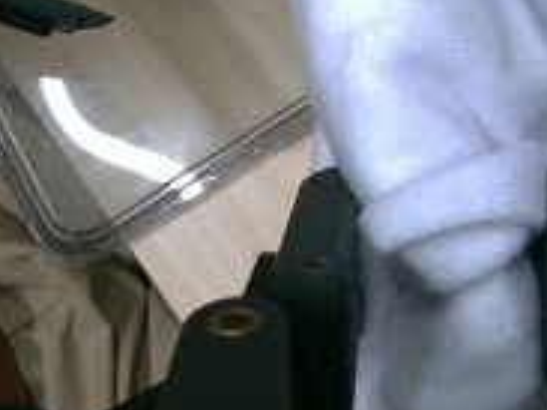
The spot at pixel x=351, y=25 is how far from the camera? 89 millimetres
how much further back is the spot at pixel x=31, y=58 compared to the spot at pixel x=488, y=205 267 millimetres
Work out which of the spot at pixel x=249, y=315 and the spot at pixel x=4, y=309 is closer to the camera. The spot at pixel x=249, y=315
Looking at this photo, what's the depth of the spot at pixel x=428, y=288? 90 millimetres
For the log: distance between the spot at pixel x=4, y=309 and the spot at pixel x=249, y=315? 360 millimetres
